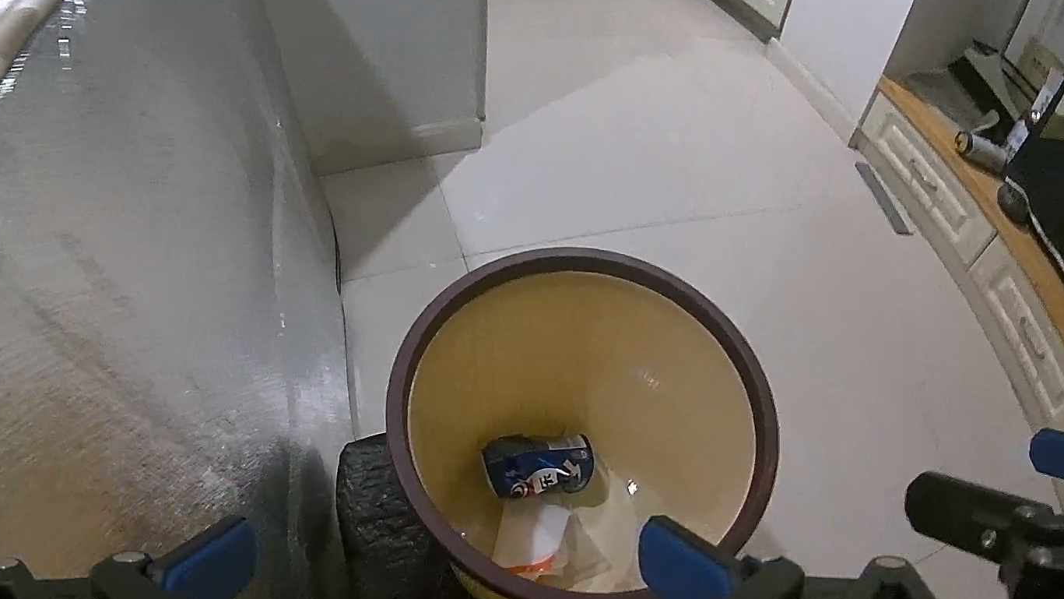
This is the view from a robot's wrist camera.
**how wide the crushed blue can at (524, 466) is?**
about 5.2 cm

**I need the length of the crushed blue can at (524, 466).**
about 10.2 cm

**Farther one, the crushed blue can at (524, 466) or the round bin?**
the crushed blue can

